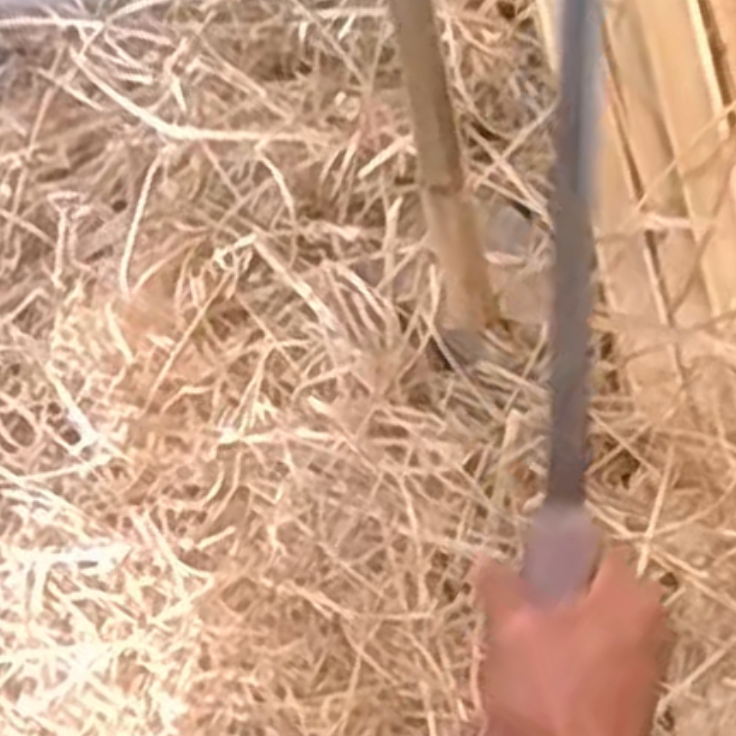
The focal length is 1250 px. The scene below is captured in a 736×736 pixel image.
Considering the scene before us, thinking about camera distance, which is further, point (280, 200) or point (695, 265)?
point (280, 200)

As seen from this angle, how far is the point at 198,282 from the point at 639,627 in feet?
1.279

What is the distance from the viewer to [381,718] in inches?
26.93

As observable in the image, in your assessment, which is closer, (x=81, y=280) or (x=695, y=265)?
(x=695, y=265)

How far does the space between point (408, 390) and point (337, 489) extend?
7.8 centimetres

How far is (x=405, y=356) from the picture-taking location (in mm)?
784

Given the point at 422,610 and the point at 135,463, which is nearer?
the point at 422,610

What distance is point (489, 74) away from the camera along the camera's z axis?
2.761 feet

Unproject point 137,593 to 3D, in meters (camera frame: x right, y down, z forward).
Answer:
(-0.138, 0.136, 0.748)

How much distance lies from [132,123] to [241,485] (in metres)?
0.268

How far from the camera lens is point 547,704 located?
1.487ft

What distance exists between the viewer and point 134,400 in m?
0.771

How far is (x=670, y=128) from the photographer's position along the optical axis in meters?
0.754

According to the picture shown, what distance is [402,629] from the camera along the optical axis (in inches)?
27.11

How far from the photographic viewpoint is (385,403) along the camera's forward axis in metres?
0.757

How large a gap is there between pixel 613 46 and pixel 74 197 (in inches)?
13.96

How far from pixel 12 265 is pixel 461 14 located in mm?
332

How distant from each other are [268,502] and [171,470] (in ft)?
0.221

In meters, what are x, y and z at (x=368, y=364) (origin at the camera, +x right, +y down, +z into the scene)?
(0.000, -0.001, 0.779)

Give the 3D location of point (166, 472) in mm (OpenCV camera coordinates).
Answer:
(-125, 66, 783)

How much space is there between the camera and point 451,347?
78.9 centimetres
